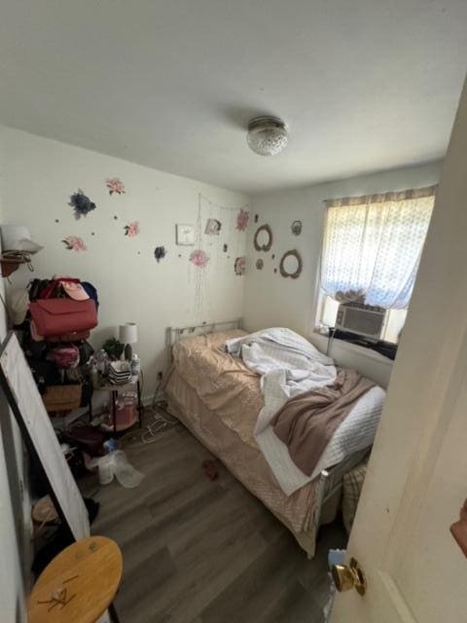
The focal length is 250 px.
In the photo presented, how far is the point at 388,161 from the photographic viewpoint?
5.97 ft

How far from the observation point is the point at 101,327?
2.33 m

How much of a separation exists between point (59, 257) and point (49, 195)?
460 millimetres

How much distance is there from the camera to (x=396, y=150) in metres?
1.64

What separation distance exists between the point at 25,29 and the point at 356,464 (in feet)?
8.66

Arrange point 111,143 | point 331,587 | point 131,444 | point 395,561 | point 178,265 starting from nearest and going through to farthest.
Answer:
point 395,561, point 331,587, point 111,143, point 131,444, point 178,265

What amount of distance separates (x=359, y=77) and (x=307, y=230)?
5.20 feet

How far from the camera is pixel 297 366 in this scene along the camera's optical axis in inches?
87.7

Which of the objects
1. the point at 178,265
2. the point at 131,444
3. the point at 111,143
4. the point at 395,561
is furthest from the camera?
the point at 178,265

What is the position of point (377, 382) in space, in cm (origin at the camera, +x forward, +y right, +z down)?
(215, 124, 61)

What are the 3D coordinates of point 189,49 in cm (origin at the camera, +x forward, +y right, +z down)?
(94, -17, -99)

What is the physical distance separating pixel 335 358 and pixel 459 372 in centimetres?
221

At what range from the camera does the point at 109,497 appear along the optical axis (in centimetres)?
175

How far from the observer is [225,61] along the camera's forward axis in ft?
3.25

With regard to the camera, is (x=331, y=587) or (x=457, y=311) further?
(x=331, y=587)

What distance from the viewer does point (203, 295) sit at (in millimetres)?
2984

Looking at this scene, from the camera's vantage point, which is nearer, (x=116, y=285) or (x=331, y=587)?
(x=331, y=587)

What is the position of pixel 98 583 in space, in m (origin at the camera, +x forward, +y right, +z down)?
(0.90, -0.48, 0.98)

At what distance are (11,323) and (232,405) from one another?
1.68 metres

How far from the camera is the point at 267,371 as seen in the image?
2064mm

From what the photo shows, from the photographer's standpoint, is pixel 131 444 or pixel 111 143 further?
pixel 131 444

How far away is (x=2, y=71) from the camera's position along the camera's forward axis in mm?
1109

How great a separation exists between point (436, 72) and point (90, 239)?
7.65 ft
